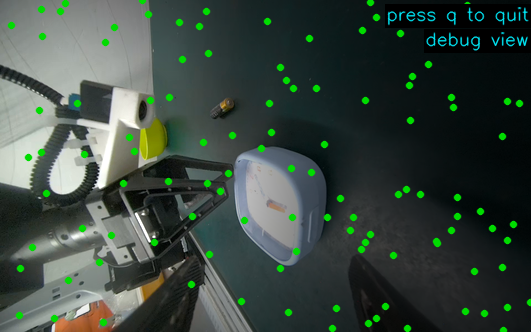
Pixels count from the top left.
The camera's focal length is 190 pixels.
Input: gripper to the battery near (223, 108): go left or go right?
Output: left
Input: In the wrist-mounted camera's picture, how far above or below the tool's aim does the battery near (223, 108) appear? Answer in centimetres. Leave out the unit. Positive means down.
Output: -3.5
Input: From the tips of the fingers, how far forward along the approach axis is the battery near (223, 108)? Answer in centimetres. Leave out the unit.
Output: 20.0
